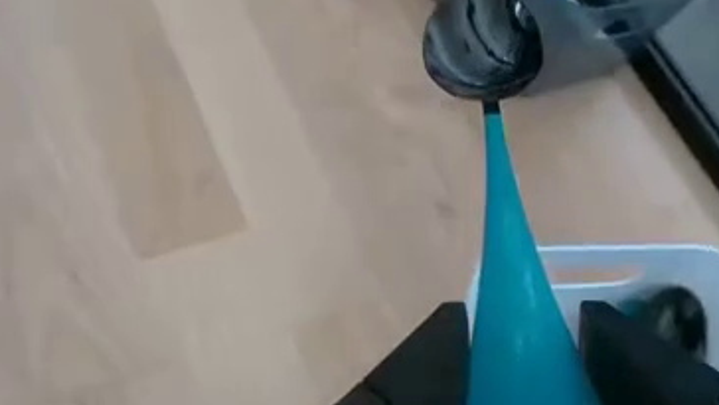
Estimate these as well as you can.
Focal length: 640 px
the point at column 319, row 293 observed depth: 28.9 centimetres
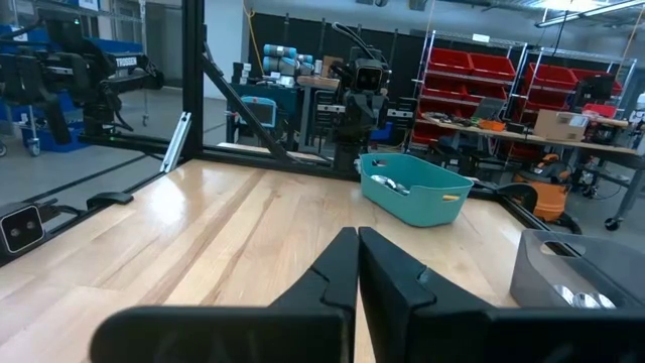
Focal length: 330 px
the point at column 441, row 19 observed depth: 424.5 centimetres
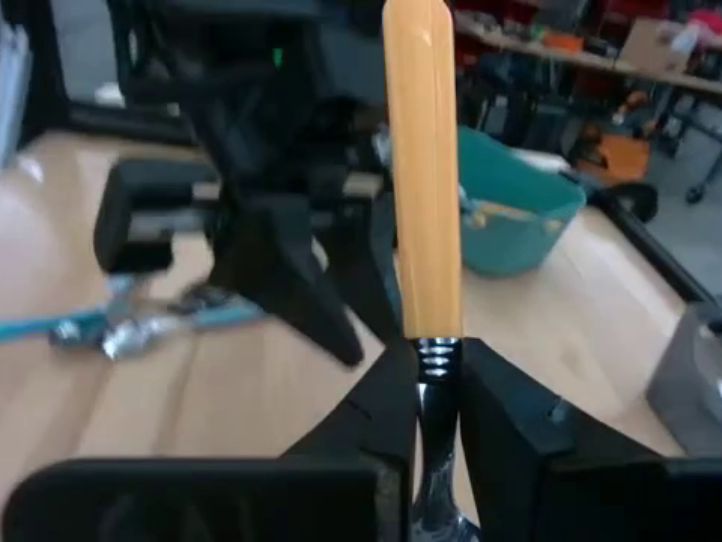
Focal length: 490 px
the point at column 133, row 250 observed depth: 20.8 centimetres
